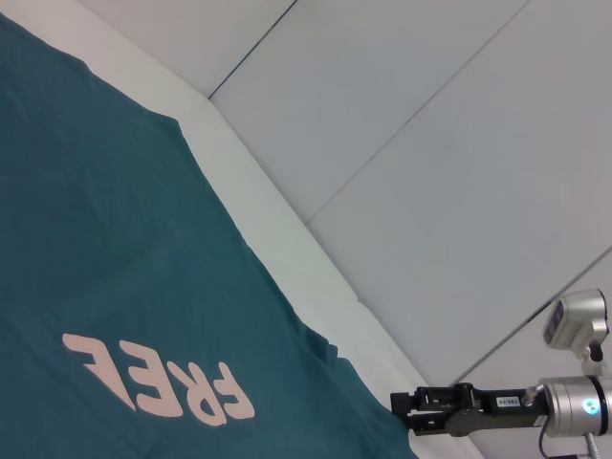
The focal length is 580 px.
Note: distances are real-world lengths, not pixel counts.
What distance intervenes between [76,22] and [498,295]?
0.748 metres

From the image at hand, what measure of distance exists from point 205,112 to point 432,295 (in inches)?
21.61

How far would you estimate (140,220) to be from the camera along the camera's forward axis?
513 mm

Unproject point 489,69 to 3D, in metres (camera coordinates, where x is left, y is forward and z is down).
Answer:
(-0.312, 0.970, -0.272)

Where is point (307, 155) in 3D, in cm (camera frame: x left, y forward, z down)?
(-1.4, 111.8, -15.1)

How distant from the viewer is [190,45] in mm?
1145

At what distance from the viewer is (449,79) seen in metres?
1.001

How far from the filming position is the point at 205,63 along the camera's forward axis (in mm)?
1192

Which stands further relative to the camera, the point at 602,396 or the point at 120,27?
the point at 120,27

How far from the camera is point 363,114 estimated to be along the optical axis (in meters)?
1.074

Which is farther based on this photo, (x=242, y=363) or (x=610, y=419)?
(x=610, y=419)

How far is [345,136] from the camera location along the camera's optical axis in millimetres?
1084

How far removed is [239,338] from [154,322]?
0.105 metres

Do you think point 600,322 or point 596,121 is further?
point 596,121

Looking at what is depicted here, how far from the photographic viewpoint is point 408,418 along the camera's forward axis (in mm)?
639

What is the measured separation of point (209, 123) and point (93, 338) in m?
0.784

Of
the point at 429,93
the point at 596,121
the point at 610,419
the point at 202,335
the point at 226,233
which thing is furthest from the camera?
the point at 429,93

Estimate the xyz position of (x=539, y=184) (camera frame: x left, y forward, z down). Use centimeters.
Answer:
(-36.5, 89.4, -7.6)

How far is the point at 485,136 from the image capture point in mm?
951

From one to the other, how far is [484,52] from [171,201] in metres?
0.636

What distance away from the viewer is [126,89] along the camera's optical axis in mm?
807

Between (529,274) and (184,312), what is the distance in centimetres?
60.4

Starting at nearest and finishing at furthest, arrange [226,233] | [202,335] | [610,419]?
[202,335], [610,419], [226,233]
